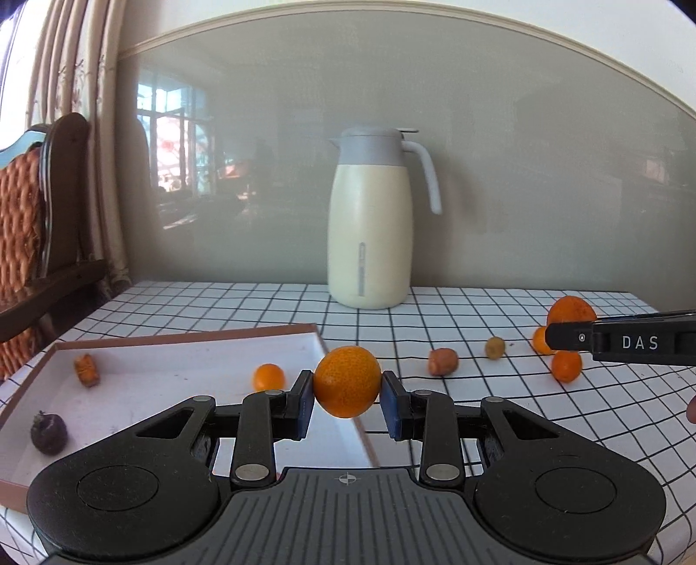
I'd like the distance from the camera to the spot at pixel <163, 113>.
514 mm
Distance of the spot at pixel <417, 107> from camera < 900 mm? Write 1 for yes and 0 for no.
1
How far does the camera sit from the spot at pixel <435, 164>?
540 mm
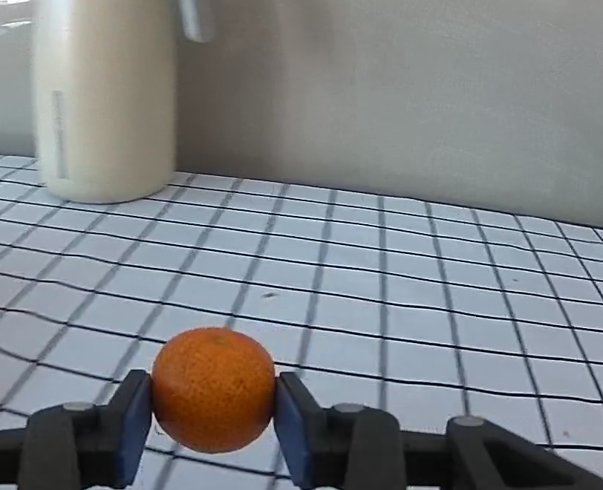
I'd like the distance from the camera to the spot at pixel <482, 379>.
306 mm
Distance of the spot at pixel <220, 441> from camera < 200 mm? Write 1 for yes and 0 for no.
1
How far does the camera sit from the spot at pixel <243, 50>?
537 mm
